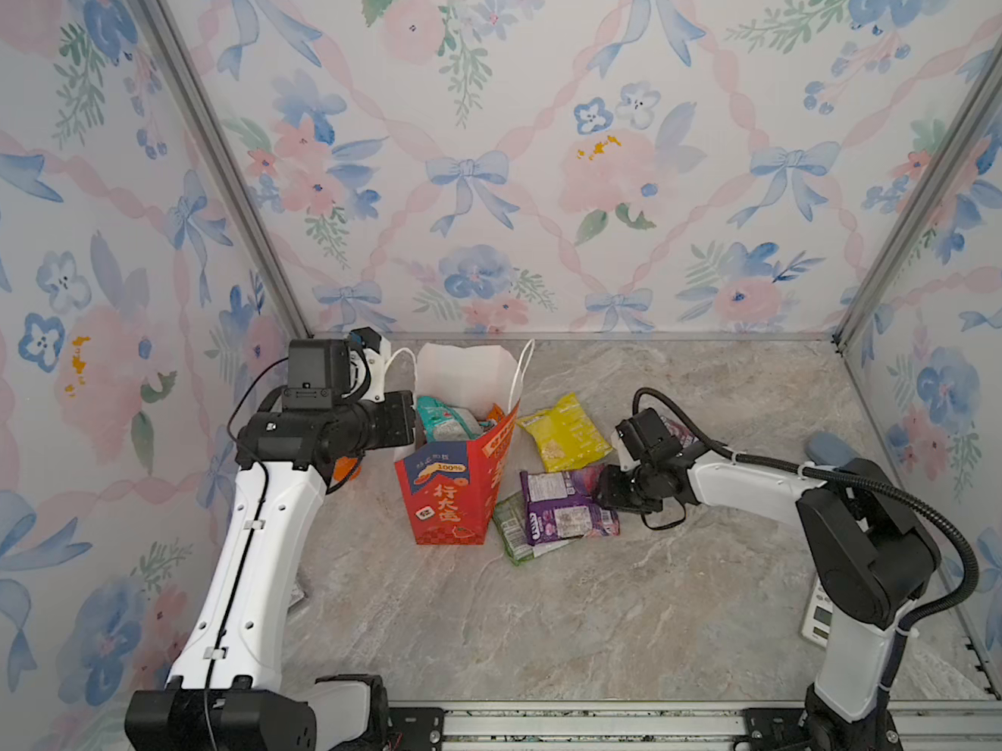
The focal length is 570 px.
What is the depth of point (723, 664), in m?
0.82
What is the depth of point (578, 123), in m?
0.93
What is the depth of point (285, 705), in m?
0.41
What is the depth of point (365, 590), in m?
0.88
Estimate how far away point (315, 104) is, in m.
0.89
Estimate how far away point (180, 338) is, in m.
0.86
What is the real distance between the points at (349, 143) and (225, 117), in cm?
19.0
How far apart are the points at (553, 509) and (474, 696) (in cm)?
29.7
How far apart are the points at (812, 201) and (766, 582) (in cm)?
67.7
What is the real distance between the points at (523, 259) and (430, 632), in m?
0.69
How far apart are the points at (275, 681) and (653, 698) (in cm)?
55.8
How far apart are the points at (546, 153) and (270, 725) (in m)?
0.88
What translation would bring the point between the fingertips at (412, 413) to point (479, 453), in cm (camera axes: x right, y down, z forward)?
9.3, 5.4, -1.5
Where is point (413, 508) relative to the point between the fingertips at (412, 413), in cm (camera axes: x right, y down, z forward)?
-1.0, 14.1, 4.8
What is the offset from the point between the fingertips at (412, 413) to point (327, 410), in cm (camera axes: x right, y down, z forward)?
-3.7, -1.0, -21.4
